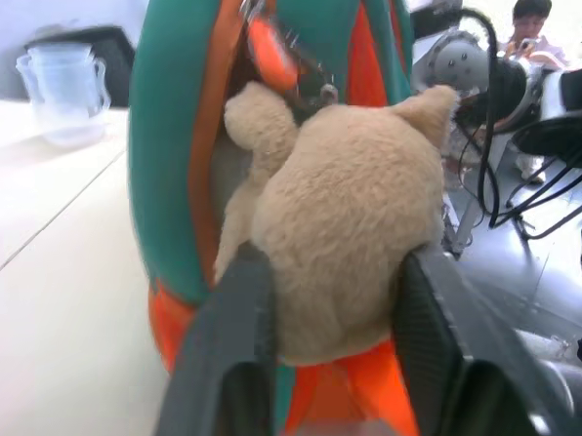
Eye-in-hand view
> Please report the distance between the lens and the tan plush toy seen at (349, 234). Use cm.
Somewhere near 7.6 cm.
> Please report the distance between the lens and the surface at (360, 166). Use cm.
Somewhere near 8.1 cm.
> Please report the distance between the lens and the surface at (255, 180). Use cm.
Somewhere near 9.8 cm.
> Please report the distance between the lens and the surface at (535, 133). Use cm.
Somewhere near 35.5 cm.
